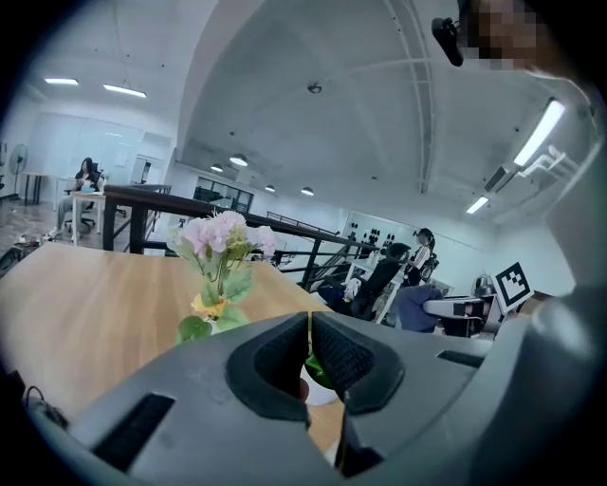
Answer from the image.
farther object (the spot at [381, 176] | the spot at [409, 171]) ... The spot at [381, 176].
straight-line distance the spot at [301, 140] to the spot at [184, 237] ... 14.4 feet.
the spot at [234, 290] range from camera ... 0.7 feet.
deeper of the spot at [249, 121] and the spot at [332, 150] ... The spot at [332, 150].
the spot at [184, 237] range from camera ... 0.5 feet.
the spot at [301, 140] distance from lens ... 11.5 feet.
line length the spot at [332, 150] to the spot at [409, 171] ... 7.5 feet.
